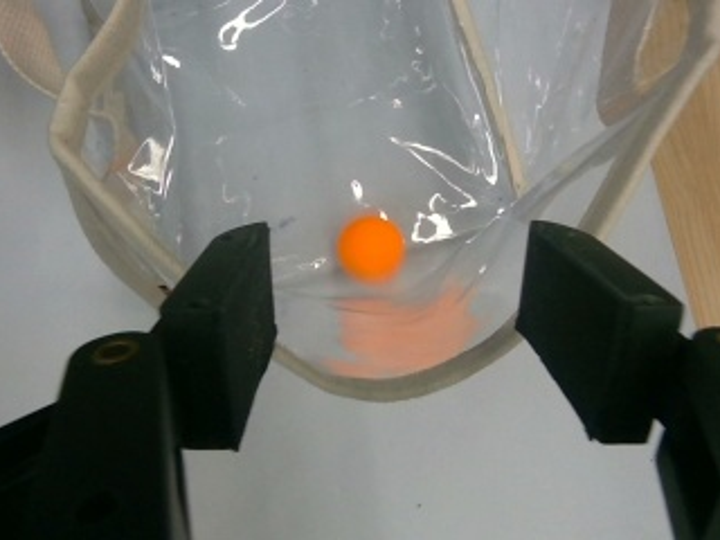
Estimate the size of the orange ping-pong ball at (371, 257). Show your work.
True size ≈ 4.2 cm
Opposite edges: (371, 217), (371, 282)
Size in pixels = 282 - 217 = 65 px
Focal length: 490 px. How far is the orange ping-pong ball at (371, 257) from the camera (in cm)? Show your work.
Depth = focal length · true size / size in pixels = 490 · 4.2 / 65 = 31.7 cm
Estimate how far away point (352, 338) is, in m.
0.318
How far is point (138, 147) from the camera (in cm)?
32.4
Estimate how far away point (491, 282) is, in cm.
32.3
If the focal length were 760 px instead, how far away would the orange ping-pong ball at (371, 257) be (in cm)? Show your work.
Depth = focal length · true size / size in pixels = 760 · 4.2 / 65 = 49.1 cm
